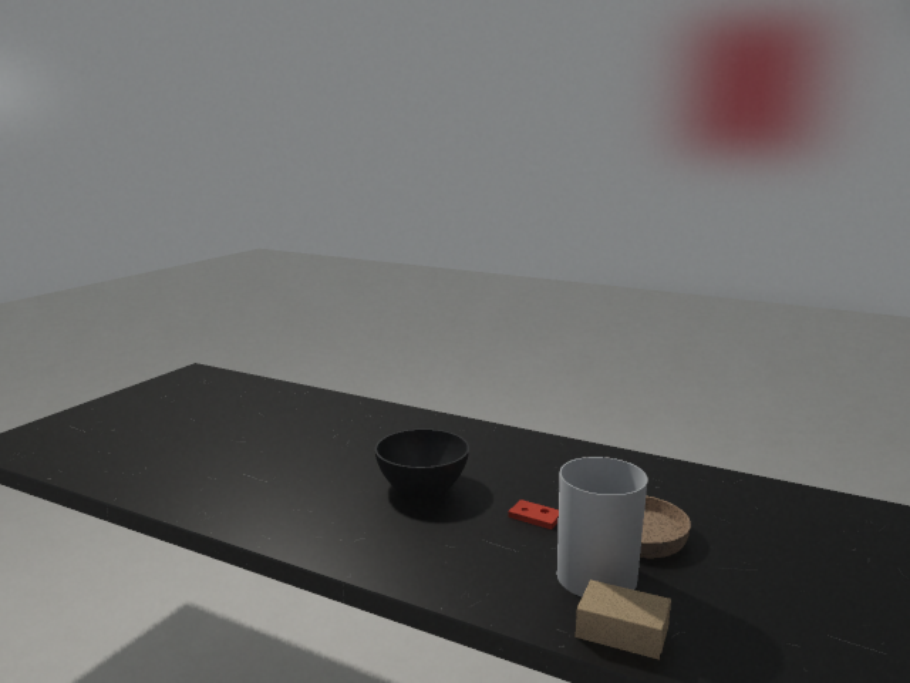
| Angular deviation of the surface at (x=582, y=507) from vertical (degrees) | 1° |
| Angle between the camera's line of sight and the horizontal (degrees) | 16° |
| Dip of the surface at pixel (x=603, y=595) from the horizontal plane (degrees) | 0° |
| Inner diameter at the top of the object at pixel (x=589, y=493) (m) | 0.093m |
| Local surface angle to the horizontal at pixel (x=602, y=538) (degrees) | 89° |
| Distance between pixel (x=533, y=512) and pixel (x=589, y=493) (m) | 0.217m |
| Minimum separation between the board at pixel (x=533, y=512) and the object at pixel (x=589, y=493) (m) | 0.068m |
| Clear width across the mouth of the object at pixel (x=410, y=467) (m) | 0.128m |
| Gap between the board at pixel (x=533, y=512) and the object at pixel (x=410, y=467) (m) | 0.090m |
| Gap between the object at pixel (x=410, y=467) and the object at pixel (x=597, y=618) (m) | 0.281m |
